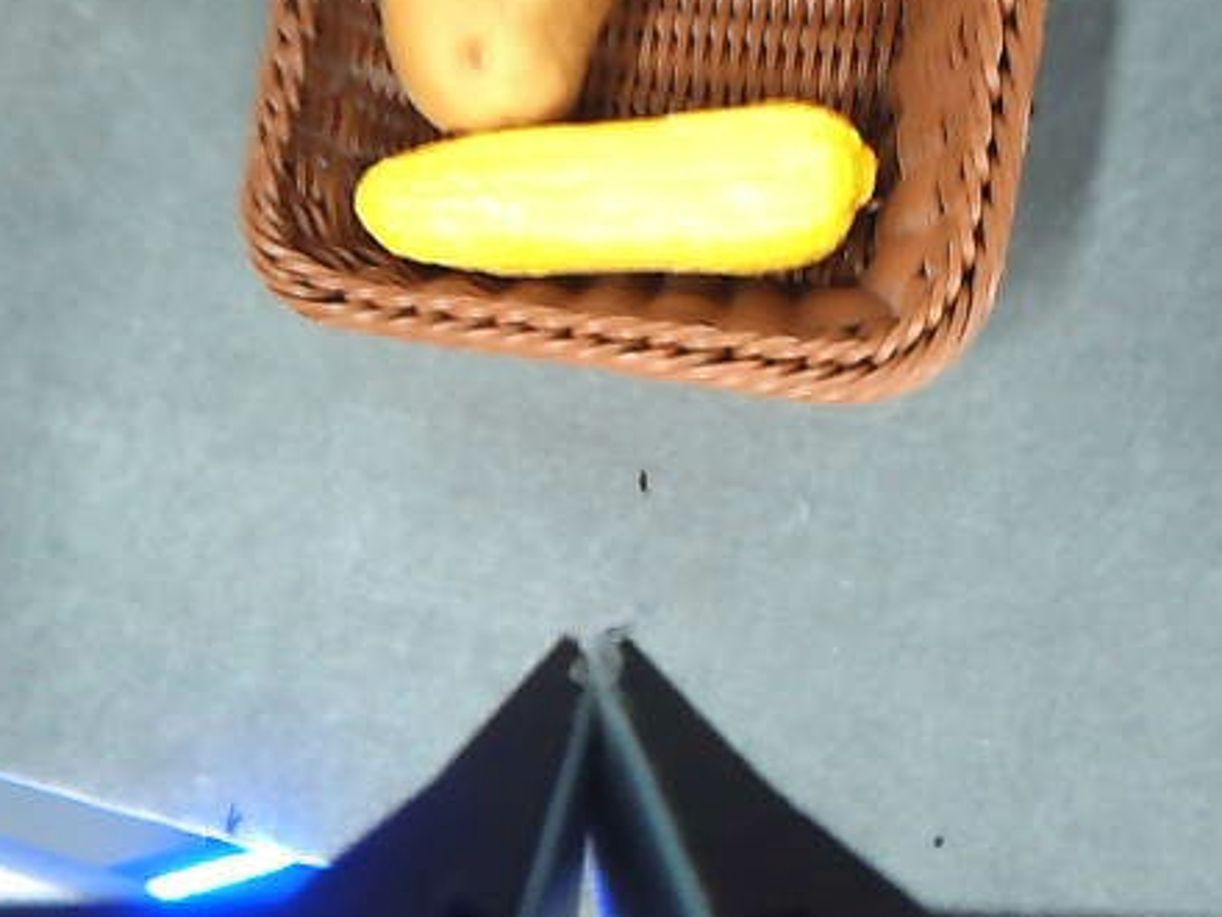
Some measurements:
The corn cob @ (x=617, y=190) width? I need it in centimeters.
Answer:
3.8 centimeters
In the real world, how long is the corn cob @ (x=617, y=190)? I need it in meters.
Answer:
0.132 meters
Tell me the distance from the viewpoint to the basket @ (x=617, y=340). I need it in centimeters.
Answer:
30.5 centimeters
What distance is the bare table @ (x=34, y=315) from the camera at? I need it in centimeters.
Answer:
41.3 centimeters
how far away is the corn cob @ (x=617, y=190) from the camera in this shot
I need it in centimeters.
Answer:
31.1 centimeters
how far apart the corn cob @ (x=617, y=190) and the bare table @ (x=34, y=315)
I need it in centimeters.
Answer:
21.8 centimeters
